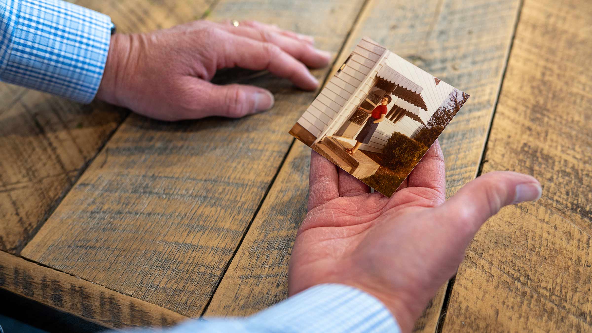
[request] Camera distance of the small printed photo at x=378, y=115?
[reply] 0.278 metres
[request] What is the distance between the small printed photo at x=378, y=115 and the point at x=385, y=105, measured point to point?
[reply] 0.007 metres
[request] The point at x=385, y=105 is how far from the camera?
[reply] 0.276 metres
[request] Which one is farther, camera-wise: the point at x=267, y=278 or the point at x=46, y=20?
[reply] the point at x=46, y=20
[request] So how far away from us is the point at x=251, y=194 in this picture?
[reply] 0.308 metres
